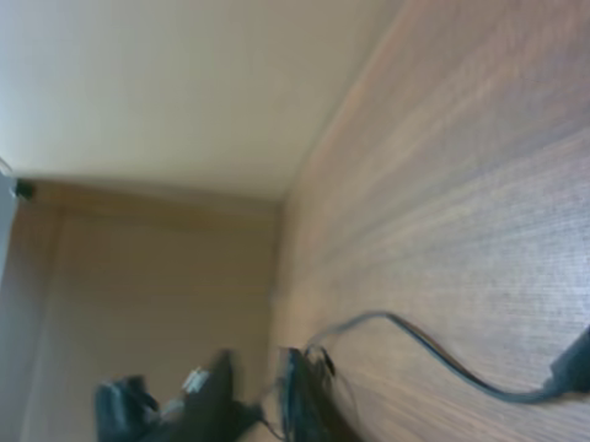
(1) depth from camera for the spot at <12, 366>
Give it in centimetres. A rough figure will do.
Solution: 98 centimetres.
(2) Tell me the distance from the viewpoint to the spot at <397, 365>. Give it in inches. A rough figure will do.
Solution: 13 inches.
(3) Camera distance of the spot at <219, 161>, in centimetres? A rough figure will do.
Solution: 89 centimetres.
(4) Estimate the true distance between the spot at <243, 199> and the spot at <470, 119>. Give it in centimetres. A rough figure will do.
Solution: 91 centimetres.
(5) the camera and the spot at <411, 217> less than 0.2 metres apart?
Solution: No.
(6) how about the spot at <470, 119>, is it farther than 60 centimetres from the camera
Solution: No.
